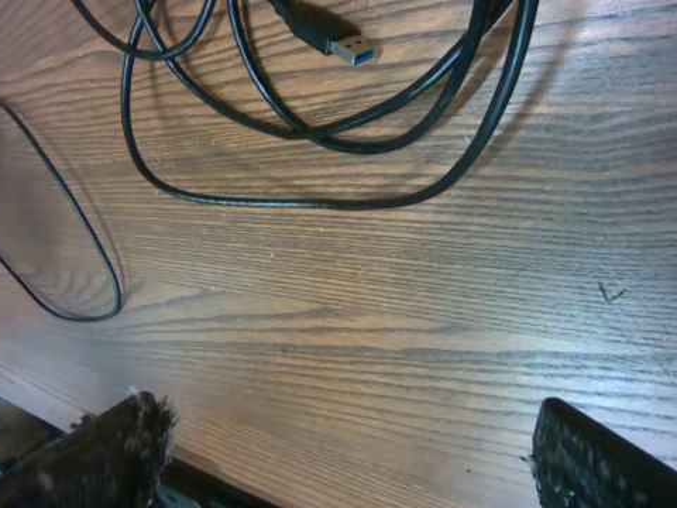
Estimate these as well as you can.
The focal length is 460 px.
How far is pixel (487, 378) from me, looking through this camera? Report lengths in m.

0.218 m

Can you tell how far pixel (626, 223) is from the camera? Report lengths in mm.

158 mm

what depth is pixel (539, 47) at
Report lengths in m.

0.152 m

